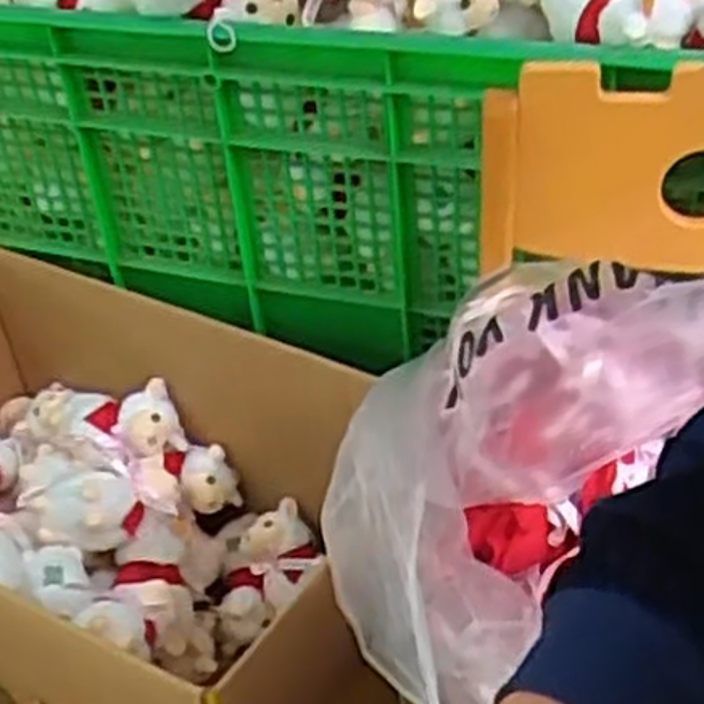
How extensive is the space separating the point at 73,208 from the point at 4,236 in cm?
9.7

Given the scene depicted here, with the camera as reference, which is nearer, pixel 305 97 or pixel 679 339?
pixel 679 339

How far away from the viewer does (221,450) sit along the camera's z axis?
1.018 metres

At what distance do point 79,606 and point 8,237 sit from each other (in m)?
0.379

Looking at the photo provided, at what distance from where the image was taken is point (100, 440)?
999 mm

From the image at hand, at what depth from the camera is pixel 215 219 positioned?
0.954 meters

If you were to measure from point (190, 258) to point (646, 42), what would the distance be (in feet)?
1.431

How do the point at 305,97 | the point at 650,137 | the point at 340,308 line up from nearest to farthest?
1. the point at 650,137
2. the point at 305,97
3. the point at 340,308

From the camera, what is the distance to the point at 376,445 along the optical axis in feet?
2.433

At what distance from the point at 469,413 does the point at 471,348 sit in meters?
0.048

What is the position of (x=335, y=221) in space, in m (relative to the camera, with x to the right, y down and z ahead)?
(-0.013, -0.106, 0.912)

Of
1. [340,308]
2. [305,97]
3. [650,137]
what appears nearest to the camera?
[650,137]

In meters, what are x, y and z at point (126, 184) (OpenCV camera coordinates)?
(-0.194, -0.144, 0.964)

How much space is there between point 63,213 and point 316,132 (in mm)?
273

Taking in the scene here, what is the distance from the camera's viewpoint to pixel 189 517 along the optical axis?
100.8 centimetres

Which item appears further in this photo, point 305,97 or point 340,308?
point 340,308

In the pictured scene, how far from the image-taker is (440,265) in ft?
2.958

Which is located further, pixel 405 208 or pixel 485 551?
pixel 405 208

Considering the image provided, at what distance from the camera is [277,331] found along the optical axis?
986 millimetres

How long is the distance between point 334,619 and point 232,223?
1.202 ft

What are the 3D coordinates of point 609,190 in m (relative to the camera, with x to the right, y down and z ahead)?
(0.166, -0.104, 0.727)

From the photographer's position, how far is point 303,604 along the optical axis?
71.2cm

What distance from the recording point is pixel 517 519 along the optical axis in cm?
71.3
